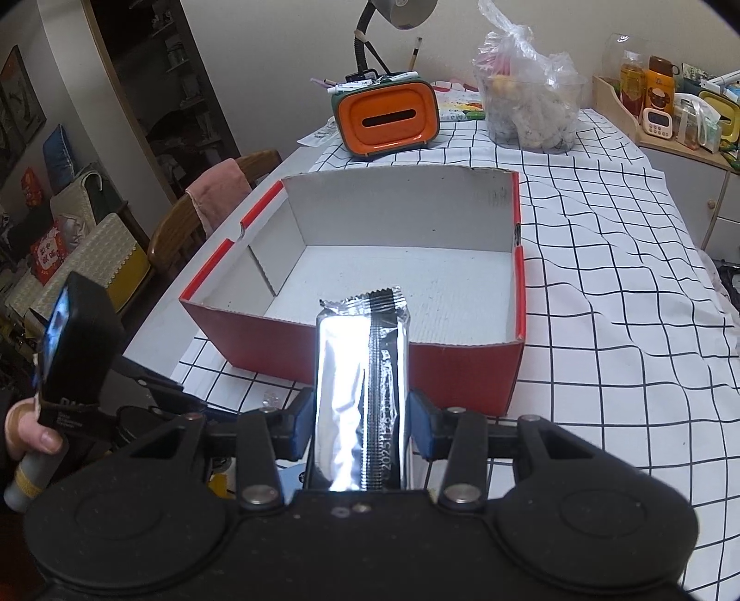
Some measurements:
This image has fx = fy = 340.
How much distance separates the camera from the spot at (115, 211)? Answer in cm.
150.3 centimetres
The spot at (571, 306) and the spot at (145, 154): which one is nearer to the camera?
The spot at (571, 306)
What is the distance between the camera and the spot at (316, 174)? Answer in cm.
37.7 centimetres
